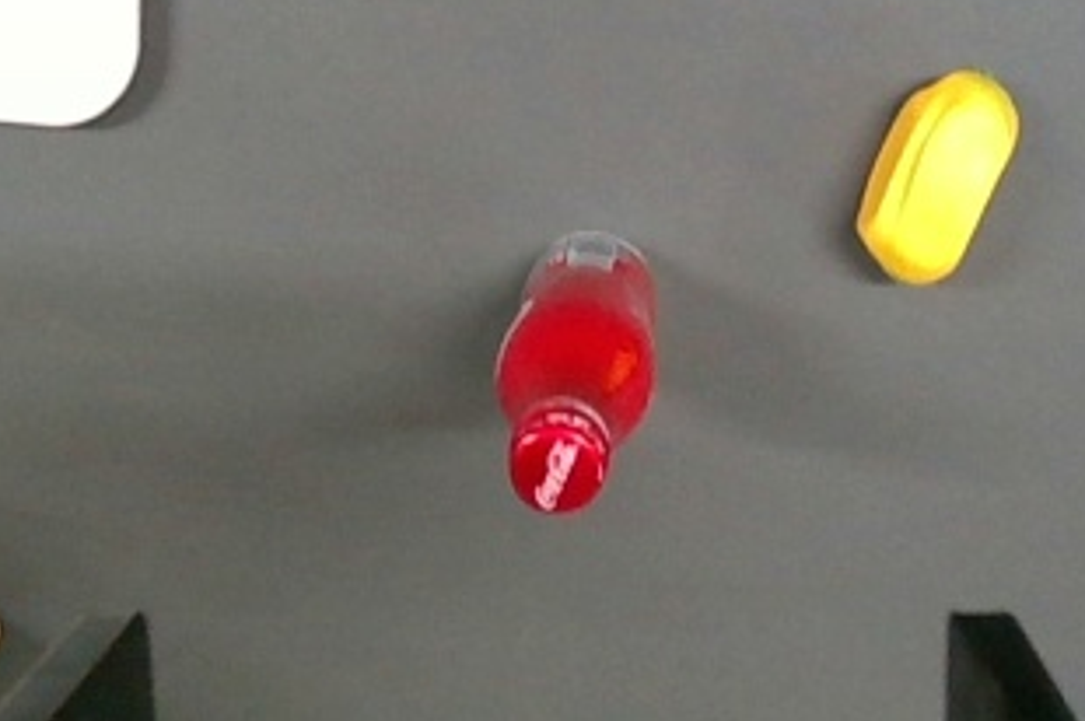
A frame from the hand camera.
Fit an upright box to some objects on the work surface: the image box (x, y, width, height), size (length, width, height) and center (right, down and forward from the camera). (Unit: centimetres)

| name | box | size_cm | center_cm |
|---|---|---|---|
| red bottle | [497, 231, 157, 283] | [4.7, 4.2, 18.6] | [1.3, -0.9, 46.3] |

